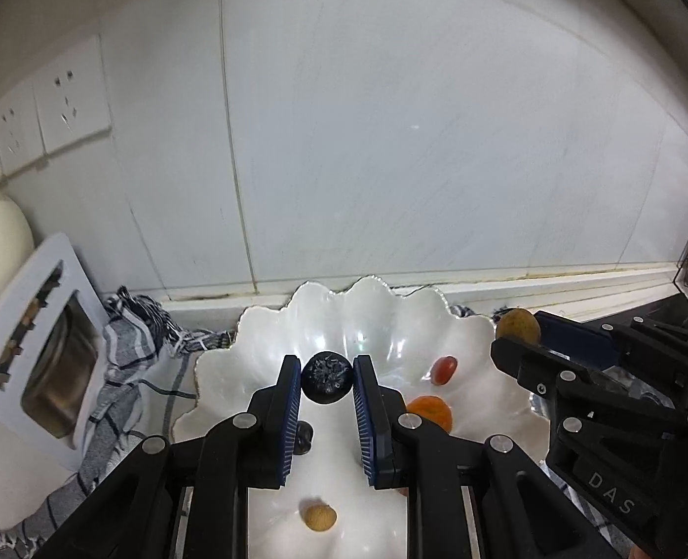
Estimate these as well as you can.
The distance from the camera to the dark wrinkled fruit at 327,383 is 0.12 m.
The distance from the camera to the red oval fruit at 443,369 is 0.27 m.
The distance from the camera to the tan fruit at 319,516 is 0.16 m.
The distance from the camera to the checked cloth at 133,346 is 0.25 m.
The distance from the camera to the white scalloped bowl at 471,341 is 0.27 m.
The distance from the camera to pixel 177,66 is 0.16 m.
